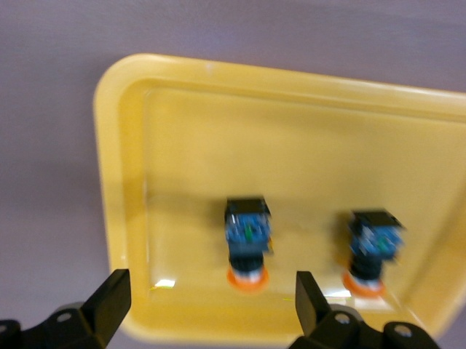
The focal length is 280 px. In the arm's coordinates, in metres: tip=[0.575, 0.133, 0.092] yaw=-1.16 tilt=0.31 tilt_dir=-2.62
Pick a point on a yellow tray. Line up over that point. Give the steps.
Yellow tray: at (194, 132)
Going straight down, the gripper lands at: (217, 202)
Offset right in the image ≈ -0.015 m
Offset up in the image ≈ 0.063 m
Image right, in the arm's axes = (cos(yaw), sin(yaw)) = (cos(-1.16), sin(-1.16)) = (0.399, -0.917)
Image up, in the arm's axes = (-sin(yaw), cos(yaw)) = (0.917, 0.399)
Move = offset right × image right + offset up × image up = -0.015 × (0.399, -0.917) + 0.063 × (0.917, 0.399) = (0.052, 0.039) m
New position = tip + move = (0.575, 0.133) + (0.052, 0.039) = (0.627, 0.172) m
Distance to move = √(0.052² + 0.039²) = 0.065 m
Lined up to begin with (within 0.02 m)? 0.065 ≥ 0.02, so no
